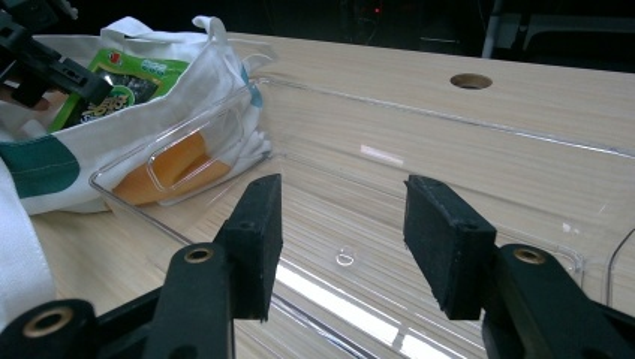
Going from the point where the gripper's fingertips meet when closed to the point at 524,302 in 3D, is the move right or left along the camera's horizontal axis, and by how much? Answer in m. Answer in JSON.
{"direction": "right", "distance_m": 0.027}

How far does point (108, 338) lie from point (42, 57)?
1.005 feet

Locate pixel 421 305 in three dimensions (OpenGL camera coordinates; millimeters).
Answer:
(61, -74, -188)

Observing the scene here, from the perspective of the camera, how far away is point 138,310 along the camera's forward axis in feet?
0.21

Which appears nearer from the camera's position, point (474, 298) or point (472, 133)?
point (474, 298)

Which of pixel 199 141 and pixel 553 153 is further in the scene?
pixel 553 153

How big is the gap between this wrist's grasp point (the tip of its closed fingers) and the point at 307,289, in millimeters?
113

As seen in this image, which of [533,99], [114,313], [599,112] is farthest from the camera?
[533,99]

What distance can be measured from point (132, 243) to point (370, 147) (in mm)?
221

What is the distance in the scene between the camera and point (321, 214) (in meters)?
0.25

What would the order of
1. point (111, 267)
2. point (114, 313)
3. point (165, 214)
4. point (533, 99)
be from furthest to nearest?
point (533, 99), point (165, 214), point (111, 267), point (114, 313)

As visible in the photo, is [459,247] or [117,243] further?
[117,243]

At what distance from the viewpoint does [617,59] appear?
830 millimetres

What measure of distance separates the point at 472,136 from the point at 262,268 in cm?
29.7

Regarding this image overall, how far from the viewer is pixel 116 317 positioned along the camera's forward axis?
0.204 feet

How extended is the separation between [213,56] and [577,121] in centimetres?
34.5

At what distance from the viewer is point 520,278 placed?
6.1 centimetres

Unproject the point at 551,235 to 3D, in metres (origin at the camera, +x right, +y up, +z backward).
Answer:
(0.158, -0.038, -0.218)

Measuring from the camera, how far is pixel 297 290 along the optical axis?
0.671 feet

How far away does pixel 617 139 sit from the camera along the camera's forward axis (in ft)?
0.94

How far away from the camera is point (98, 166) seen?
22.9 centimetres

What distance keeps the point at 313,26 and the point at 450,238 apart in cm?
186.5

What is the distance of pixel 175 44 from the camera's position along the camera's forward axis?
14.22 inches

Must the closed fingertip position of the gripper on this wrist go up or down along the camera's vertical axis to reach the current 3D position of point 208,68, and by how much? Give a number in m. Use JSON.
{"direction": "up", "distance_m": 0.093}

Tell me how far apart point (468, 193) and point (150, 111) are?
0.24 metres

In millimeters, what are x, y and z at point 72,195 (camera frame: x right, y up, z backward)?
(-184, -12, -243)

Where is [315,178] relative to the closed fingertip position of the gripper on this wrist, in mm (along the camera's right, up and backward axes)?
(-10, 7, -177)
